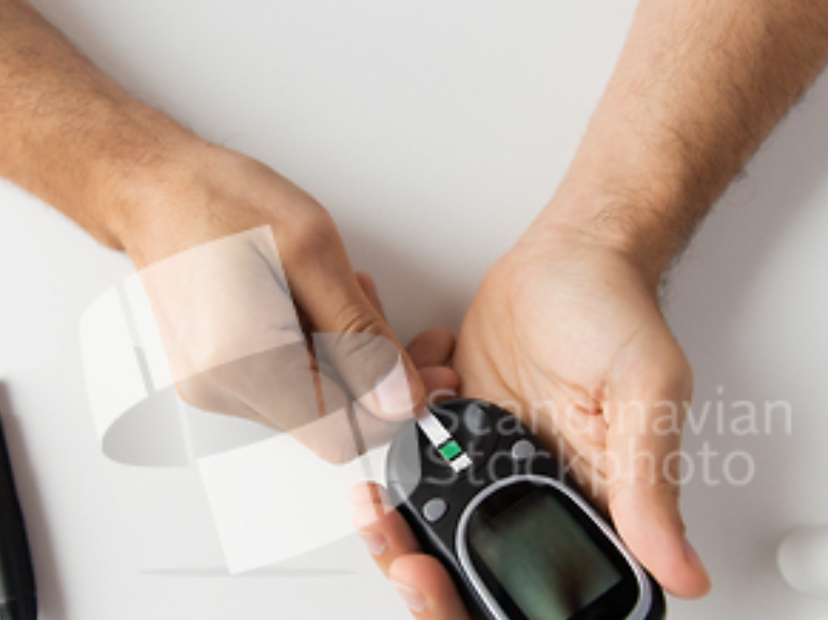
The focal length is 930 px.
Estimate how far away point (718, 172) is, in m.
0.38
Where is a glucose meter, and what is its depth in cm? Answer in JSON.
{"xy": [522, 547], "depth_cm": 30.6}
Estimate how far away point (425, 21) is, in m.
0.40
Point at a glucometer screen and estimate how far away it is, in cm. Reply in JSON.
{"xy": [542, 556], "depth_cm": 30.3}
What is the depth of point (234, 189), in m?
0.34
